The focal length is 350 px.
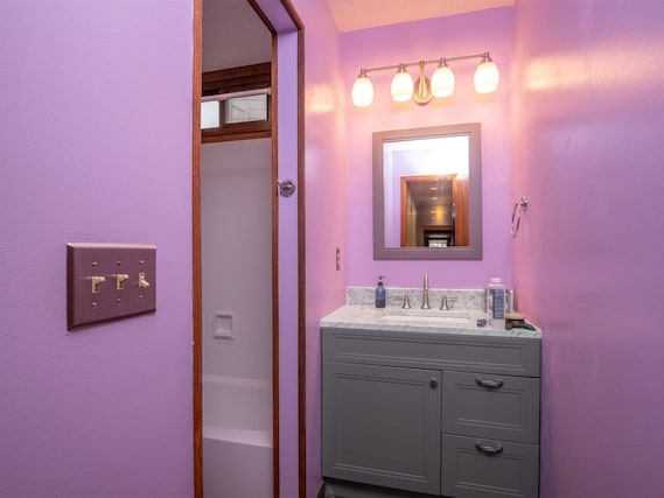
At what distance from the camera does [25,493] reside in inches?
17.1

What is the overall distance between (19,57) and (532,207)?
172 centimetres

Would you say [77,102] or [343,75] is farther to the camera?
[343,75]

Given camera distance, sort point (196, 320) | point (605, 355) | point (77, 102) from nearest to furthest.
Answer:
point (77, 102)
point (196, 320)
point (605, 355)

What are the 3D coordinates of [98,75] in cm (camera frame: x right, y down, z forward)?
(-35, -26, 53)

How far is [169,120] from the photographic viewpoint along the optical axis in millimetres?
671

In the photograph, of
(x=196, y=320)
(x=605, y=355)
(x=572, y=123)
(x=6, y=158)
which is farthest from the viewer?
(x=572, y=123)

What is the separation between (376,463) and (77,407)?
4.96ft

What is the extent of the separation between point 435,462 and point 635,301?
122 cm

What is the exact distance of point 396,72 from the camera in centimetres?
215

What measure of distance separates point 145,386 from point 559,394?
4.39ft

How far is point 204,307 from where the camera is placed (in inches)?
88.5

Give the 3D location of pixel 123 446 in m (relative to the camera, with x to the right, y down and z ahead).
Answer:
(-0.34, 0.32, 0.58)

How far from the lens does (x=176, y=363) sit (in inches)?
27.2

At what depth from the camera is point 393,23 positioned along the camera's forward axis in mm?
2134

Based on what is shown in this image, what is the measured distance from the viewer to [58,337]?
0.48 meters

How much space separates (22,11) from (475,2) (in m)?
2.20

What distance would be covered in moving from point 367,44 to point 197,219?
1936 mm

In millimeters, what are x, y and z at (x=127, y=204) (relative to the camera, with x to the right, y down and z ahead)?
(-338, -73, 585)

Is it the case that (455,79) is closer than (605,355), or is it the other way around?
(605,355)

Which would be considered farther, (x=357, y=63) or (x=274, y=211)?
(x=357, y=63)

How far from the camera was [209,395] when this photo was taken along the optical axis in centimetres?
216

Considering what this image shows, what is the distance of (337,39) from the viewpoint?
213cm
